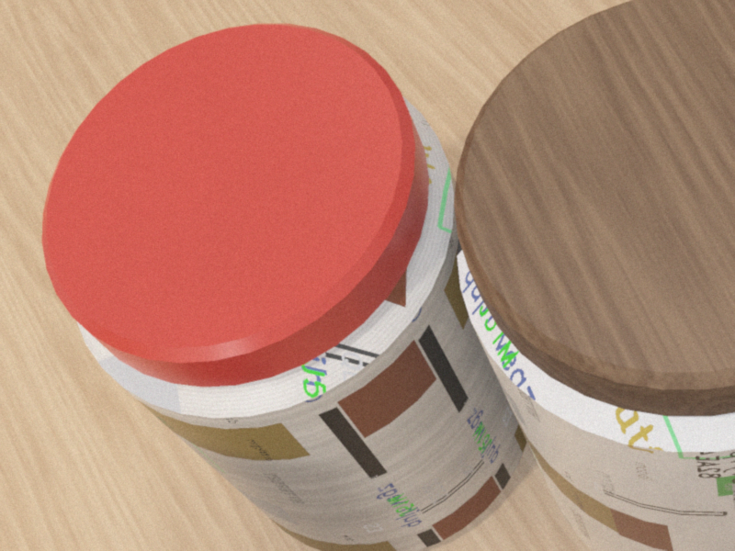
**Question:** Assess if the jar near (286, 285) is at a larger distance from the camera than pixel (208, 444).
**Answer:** nope

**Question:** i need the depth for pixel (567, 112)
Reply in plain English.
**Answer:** About 21.8 centimetres from the camera.

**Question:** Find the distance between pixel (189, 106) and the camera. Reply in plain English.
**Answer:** Close to 24.7 centimetres.

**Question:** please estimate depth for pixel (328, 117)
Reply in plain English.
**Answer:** The depth is 23.6 centimetres.

